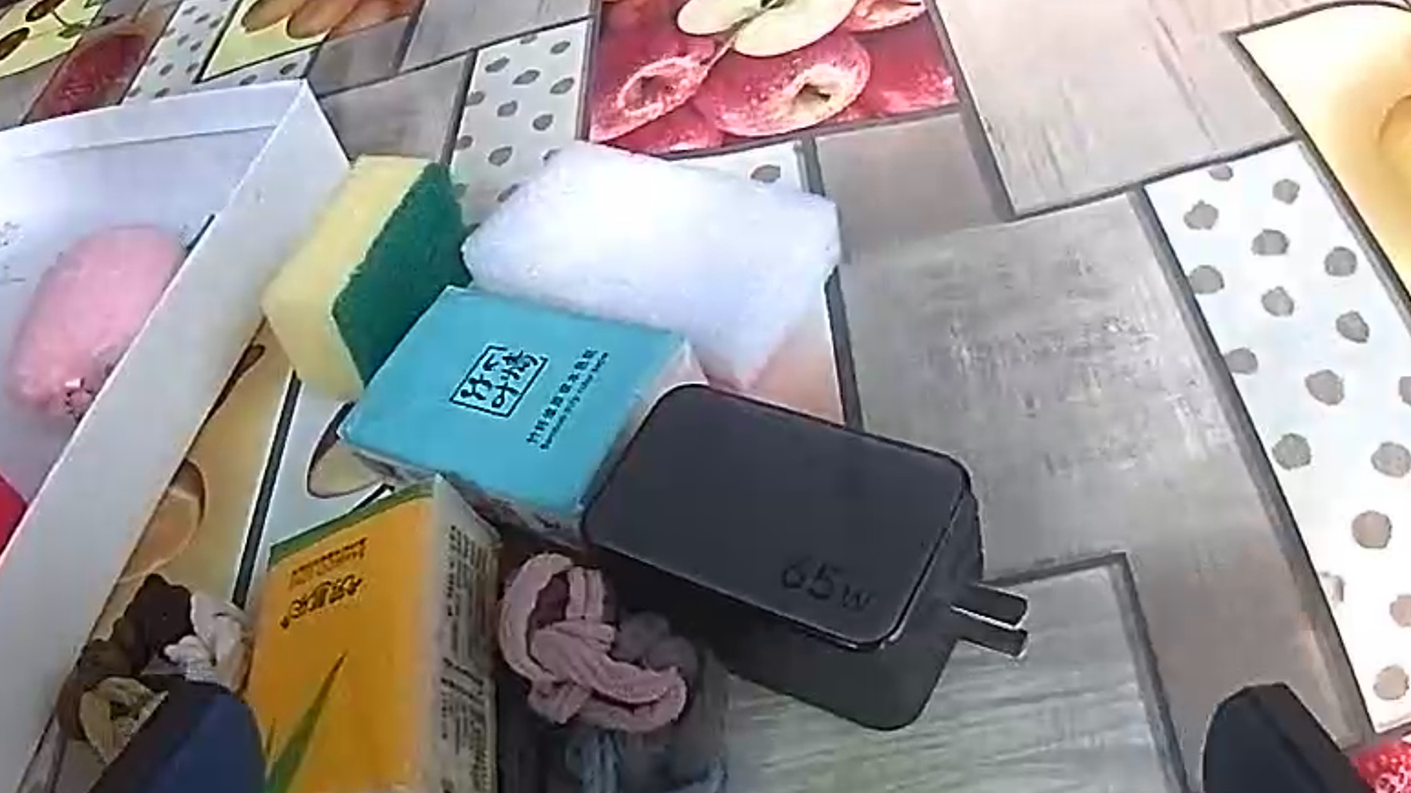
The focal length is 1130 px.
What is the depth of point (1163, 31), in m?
0.33
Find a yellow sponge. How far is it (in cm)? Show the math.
Location: (375, 267)
Opposite edges: (300, 378), (445, 169)
Span in the image = √((445 − 300)² + (378 − 169)²) = 254 px
Real span ≈ 6.9 cm
Distance from the camera = focal length × real span / span in the image = 1130 × 6.9 / 254 = 30.7 cm
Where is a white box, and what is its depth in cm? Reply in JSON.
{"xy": [10, 662], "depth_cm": 23.4}
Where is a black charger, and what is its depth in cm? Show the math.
Location: (821, 556)
Opposite edges: (609, 471), (1026, 640)
Span in the image = √((1026 − 609)² + (640 − 471)²) = 450 px
Real span ≈ 8.4 cm
Distance from the camera = focal length × real span / span in the image = 1130 × 8.4 / 450 = 21.1 cm
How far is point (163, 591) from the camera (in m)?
0.25
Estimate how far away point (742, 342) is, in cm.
26.4
